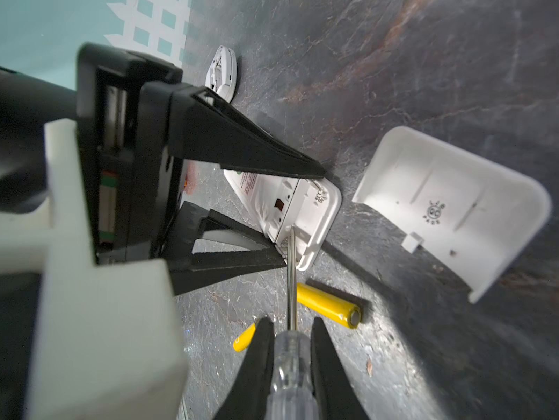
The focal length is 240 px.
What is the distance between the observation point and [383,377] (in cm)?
10.1

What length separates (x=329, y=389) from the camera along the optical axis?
2.26 inches

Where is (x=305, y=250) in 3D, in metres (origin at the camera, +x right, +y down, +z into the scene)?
(0.015, 0.022, 0.137)

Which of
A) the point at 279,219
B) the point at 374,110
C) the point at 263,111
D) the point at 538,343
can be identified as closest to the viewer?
the point at 538,343

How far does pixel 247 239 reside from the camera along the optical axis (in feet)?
0.529

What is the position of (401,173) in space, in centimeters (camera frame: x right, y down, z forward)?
(5.0, -1.4, 9.3)

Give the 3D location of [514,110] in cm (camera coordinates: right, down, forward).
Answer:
(7.5, -3.0, 6.9)

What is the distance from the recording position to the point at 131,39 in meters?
0.566

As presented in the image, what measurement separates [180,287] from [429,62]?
0.149 meters

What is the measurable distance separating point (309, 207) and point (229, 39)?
26.9 cm

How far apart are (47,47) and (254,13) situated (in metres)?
0.550

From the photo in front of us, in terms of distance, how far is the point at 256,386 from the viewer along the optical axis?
2.35 inches

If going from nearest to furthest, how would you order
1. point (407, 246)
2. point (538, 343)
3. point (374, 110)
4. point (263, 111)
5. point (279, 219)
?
point (538, 343)
point (407, 246)
point (374, 110)
point (279, 219)
point (263, 111)

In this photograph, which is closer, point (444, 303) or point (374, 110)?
point (444, 303)

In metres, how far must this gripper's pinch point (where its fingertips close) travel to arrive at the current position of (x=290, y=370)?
0.028

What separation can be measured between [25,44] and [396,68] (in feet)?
2.403

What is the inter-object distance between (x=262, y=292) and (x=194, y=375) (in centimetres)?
19.7

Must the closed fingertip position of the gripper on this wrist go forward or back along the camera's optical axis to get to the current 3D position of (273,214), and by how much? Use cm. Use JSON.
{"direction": "forward", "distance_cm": 5.5}

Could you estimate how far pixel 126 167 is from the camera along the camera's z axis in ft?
0.302

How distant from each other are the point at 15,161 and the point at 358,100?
0.479ft

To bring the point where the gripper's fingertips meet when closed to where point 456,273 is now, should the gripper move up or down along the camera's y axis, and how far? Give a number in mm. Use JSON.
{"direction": "up", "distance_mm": 26}

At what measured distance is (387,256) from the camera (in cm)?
10.2

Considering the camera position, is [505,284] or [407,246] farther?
[407,246]

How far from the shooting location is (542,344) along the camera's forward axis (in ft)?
0.205

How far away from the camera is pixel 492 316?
72mm

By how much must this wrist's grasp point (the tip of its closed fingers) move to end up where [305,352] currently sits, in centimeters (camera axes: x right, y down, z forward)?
(0.4, -0.5, -2.1)
